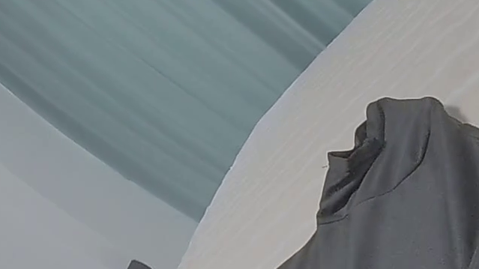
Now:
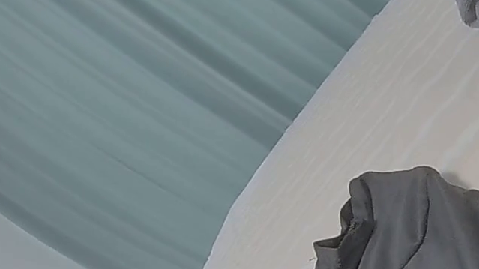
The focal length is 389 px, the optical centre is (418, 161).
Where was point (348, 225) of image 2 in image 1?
[361, 142]
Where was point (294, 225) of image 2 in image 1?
[314, 141]
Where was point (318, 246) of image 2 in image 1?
[331, 156]
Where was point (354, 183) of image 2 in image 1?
[371, 107]
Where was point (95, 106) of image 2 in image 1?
[136, 14]
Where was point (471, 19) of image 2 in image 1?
out of view
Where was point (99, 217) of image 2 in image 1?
[130, 121]
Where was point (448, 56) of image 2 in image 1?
[475, 3]
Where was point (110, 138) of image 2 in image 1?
[148, 46]
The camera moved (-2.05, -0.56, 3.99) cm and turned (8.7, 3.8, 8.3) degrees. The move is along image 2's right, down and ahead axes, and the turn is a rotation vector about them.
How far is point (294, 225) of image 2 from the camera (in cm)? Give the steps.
In image 1: (314, 141)
Lens distortion: small
With the camera's turn undone = (314, 141) rotated by (-8.7, -3.8, -8.3) degrees = (288, 218)
Shift in y = 218 - 225 = -7 px, too small to triangulate
Estimated depth: about 58.6 cm
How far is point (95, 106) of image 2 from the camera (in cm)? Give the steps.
In image 1: (136, 14)
Lens distortion: too large to triangulate
Estimated depth: about 146.1 cm
